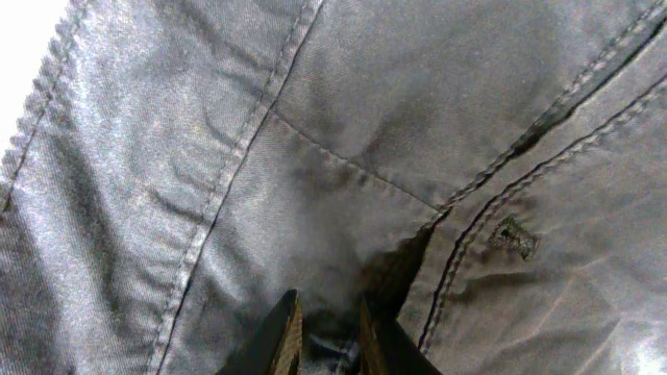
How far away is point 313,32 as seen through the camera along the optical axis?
0.261 ft

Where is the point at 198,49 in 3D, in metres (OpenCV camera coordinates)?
(-0.031, -0.031, 0.076)

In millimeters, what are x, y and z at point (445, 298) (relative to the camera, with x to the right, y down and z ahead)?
(33, 33, 100)

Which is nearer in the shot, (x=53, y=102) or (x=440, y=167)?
(x=53, y=102)

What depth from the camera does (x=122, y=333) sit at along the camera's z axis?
0.289 feet

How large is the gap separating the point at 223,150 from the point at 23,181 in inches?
1.70

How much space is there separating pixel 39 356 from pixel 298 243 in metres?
0.071

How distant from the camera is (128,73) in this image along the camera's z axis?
0.074 metres

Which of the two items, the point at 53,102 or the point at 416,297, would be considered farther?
the point at 416,297

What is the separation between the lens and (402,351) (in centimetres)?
6.2

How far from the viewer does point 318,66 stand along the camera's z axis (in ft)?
0.268

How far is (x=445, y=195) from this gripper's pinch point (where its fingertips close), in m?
0.045

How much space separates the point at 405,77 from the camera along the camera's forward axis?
8.7cm

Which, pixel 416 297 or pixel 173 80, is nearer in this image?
pixel 173 80

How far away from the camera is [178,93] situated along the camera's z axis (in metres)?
0.077

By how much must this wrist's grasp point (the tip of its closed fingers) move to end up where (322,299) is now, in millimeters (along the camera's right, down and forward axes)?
(-2, -2, 1)

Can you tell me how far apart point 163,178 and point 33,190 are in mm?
27

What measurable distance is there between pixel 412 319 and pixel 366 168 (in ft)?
0.154

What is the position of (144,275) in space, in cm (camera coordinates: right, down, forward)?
(-4.8, 2.2, 8.6)

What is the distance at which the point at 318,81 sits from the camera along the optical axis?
0.083 metres

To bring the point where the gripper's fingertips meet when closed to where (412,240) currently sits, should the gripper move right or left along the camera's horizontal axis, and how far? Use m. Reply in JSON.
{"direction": "right", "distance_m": 0.024}

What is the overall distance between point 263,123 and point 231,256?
36 millimetres

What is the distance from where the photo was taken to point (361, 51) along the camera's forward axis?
0.274ft

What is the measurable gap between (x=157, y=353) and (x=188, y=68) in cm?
7.5
